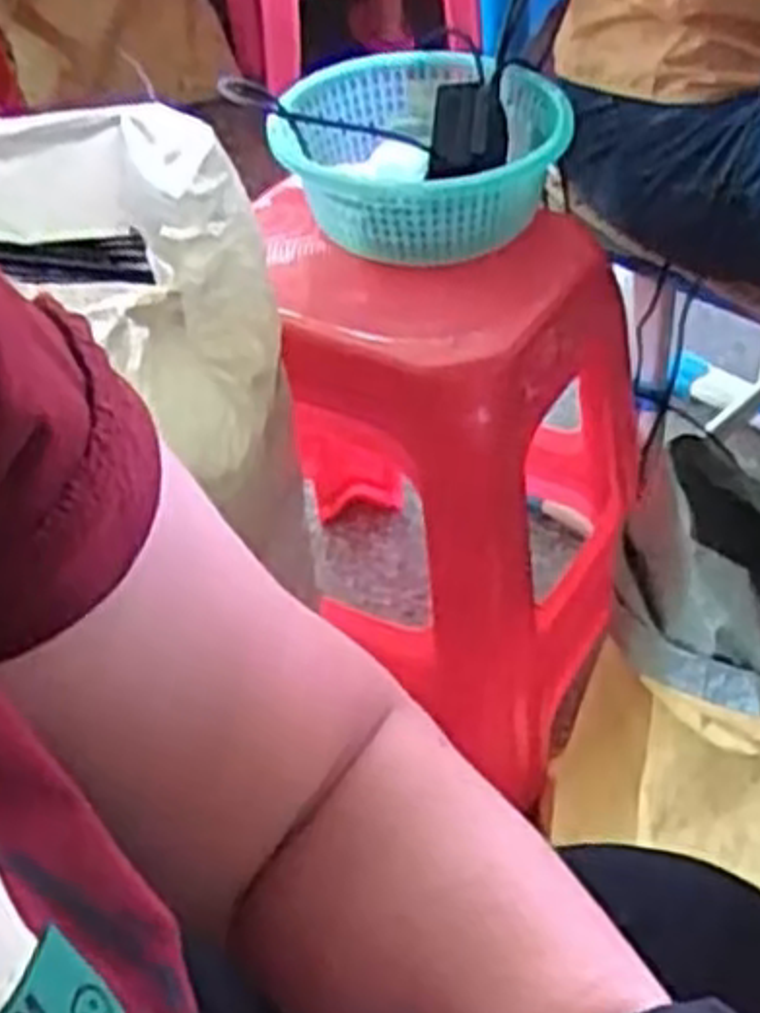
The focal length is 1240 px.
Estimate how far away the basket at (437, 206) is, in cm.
102.1
